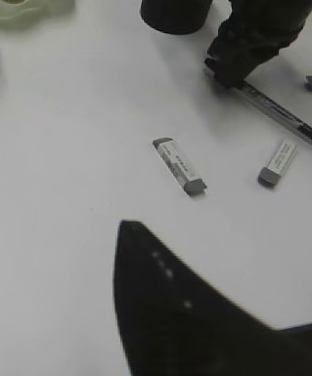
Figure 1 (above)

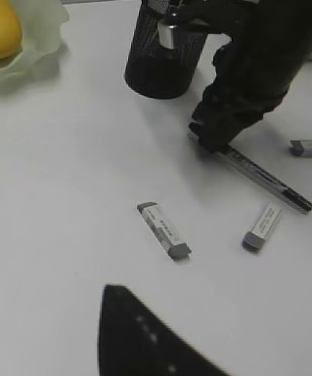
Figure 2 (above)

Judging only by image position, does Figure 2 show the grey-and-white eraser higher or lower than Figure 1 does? lower
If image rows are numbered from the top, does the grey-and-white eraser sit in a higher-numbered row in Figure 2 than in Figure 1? yes
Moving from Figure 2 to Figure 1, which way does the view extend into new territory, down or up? down
